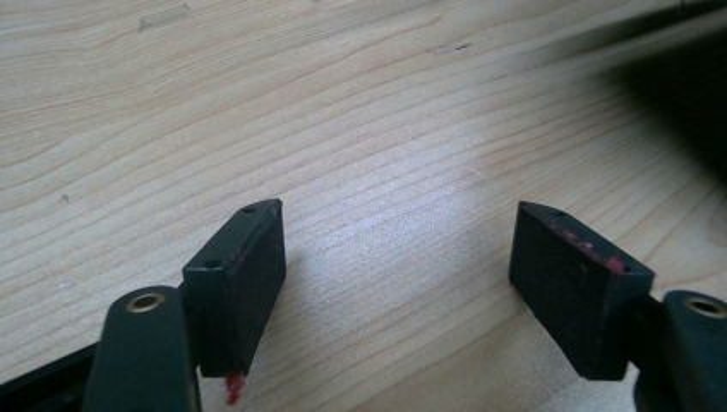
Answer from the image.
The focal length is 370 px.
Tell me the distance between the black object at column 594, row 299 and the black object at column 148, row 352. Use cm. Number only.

8.3

